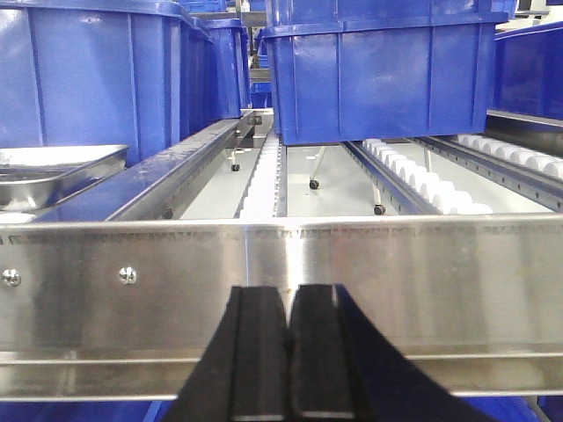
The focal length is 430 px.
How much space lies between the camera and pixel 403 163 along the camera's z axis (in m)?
0.539

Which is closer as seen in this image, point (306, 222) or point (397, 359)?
point (397, 359)

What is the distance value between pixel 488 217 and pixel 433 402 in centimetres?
16.4

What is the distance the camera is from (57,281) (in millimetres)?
213

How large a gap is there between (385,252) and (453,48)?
51.1cm

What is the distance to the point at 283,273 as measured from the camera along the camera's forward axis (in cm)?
21.9

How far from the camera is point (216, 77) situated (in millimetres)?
862

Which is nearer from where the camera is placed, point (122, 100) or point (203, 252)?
point (203, 252)

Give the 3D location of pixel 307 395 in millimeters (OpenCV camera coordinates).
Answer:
(4, 33, 74)

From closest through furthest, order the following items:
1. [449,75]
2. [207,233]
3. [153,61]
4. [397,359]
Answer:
1. [397,359]
2. [207,233]
3. [153,61]
4. [449,75]

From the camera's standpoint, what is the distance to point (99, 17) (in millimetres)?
433

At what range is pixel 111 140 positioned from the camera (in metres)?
0.475

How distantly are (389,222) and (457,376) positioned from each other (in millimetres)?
91

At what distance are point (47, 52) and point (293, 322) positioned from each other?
1.532 feet

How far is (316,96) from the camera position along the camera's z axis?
2.137 ft

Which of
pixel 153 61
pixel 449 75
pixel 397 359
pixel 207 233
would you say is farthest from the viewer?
pixel 449 75

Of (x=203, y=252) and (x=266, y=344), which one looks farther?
(x=203, y=252)

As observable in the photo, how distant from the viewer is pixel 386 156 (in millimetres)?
601

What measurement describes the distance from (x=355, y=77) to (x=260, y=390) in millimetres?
629

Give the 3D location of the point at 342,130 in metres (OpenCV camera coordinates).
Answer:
(0.097, -0.106, 0.695)

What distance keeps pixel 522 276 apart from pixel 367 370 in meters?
0.174

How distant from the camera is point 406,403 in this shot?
68mm

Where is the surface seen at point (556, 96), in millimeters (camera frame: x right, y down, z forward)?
(432, -159, 688)
